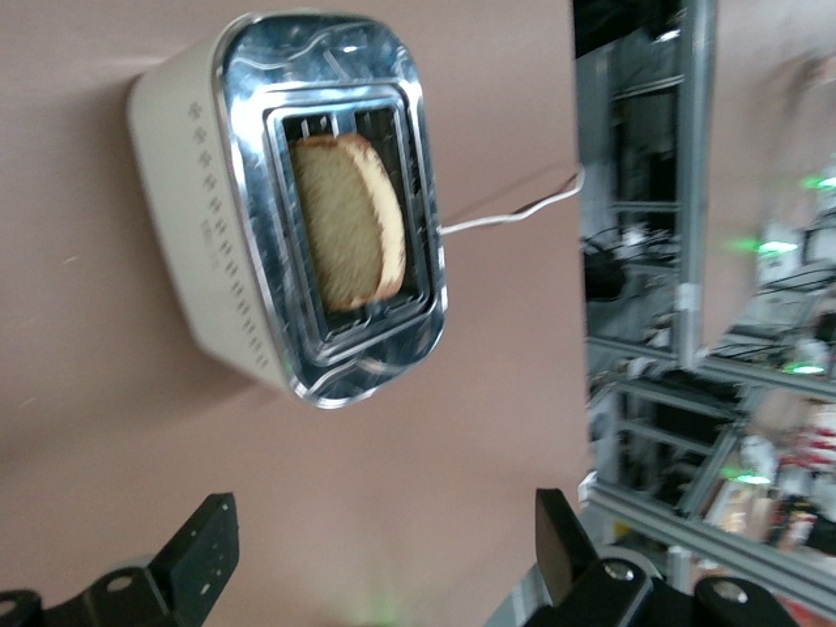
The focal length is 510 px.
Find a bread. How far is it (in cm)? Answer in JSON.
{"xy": [348, 222], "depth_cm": 29.9}
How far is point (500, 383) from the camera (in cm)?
79.5
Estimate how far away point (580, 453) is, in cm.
103.4
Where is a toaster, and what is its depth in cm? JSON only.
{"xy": [250, 261], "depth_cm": 29.3}
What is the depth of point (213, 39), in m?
0.27
